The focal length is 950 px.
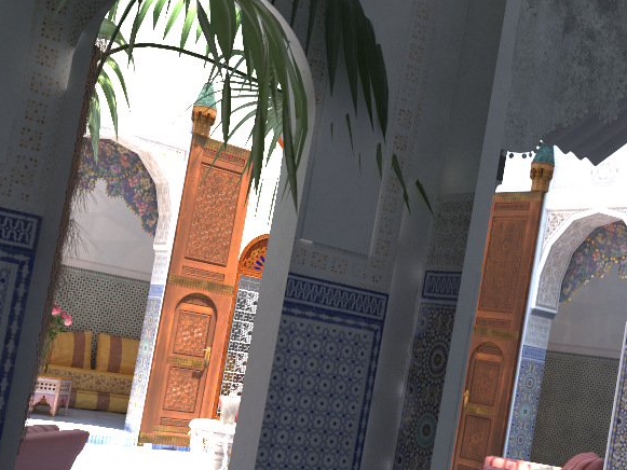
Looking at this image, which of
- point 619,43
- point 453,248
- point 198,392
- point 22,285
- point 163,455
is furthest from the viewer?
point 198,392

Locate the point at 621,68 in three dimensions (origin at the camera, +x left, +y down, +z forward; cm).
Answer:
(-107, -58, 325)

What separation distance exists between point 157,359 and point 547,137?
411 centimetres

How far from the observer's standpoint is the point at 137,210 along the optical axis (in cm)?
782

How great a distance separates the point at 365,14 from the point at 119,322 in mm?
7323

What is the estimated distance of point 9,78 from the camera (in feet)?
8.03

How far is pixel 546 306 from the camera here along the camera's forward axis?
739cm

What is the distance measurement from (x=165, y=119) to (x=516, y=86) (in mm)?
5023

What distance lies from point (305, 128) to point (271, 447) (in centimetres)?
99

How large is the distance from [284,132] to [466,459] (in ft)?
18.7

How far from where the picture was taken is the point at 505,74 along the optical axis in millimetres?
2961

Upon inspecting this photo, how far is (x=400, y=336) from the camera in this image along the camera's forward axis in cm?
311

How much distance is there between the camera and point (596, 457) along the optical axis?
464 cm

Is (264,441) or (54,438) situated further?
(54,438)

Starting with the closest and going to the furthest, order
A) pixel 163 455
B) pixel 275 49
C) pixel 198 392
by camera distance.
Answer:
pixel 275 49, pixel 163 455, pixel 198 392

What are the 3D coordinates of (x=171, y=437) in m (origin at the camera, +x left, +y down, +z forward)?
(1.13, 1.62, 7.56)

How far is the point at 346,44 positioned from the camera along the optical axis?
2.87 m

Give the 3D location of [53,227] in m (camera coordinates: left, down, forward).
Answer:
(0.63, -0.01, 2.40)

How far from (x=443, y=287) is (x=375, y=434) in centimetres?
53

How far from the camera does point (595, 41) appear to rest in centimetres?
318

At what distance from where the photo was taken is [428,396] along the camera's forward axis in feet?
9.82

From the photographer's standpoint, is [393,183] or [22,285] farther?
[393,183]

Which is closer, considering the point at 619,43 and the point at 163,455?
the point at 619,43
